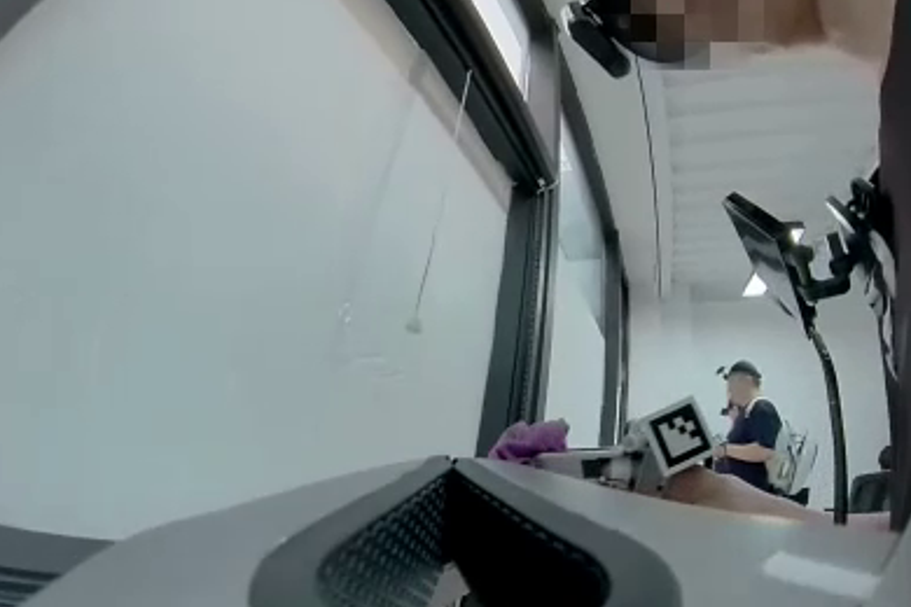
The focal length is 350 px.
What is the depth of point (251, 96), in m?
0.291
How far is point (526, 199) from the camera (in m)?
0.813
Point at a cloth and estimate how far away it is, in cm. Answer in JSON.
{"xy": [526, 444], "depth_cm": 39.2}
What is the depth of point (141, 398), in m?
0.211
